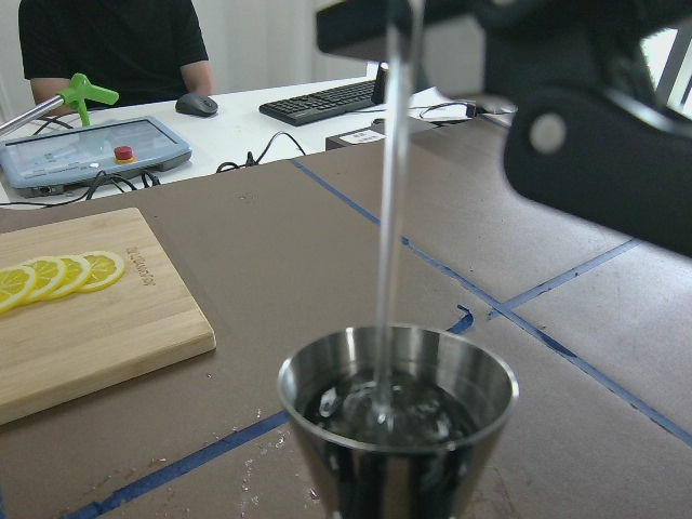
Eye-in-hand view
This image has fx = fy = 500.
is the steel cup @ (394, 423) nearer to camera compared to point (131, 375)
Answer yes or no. Yes.
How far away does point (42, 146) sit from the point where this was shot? ~90.8 centimeters.
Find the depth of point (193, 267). ~48.7 centimeters.
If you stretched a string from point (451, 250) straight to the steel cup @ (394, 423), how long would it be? ~39.2 centimeters.
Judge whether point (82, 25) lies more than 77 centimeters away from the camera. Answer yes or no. Yes.
